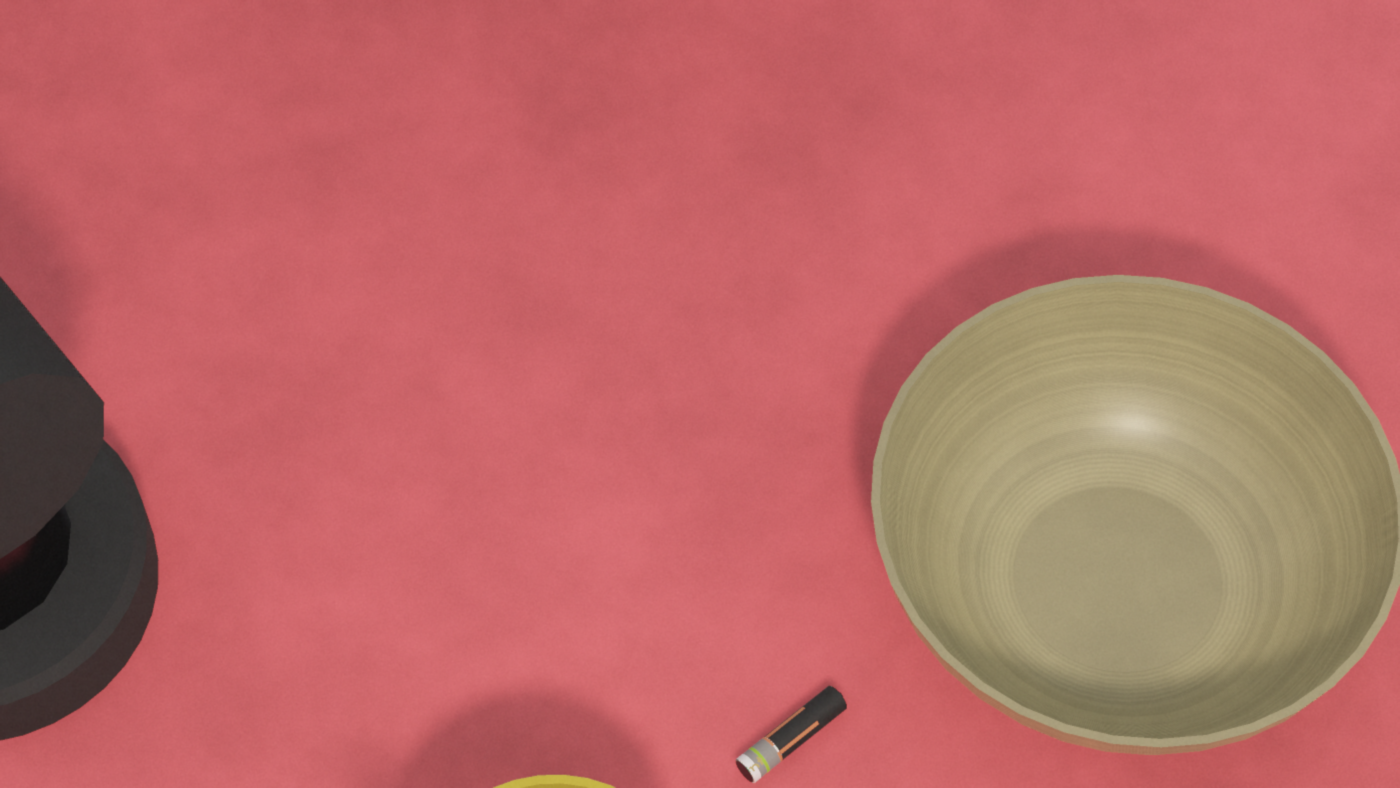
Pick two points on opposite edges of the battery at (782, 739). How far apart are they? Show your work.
Actual size: about 4.6 cm
Edge pixels: (741, 773), (841, 693)
Size in the image = sqrt((841 - 741)^2 + (773 - 693)^2) = 128 px
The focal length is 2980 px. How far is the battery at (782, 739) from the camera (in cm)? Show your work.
Distance from the camera = focal length * actual size / size in the image = 2980 * 4.6 / 128 = 107.1 cm
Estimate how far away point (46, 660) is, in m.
1.030
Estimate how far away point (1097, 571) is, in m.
1.082
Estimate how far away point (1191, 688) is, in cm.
105.5
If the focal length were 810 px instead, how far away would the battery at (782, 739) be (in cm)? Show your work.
Distance from the camera = focal length * actual size / size in the image = 810 * 4.6 / 128 = 29.1 cm
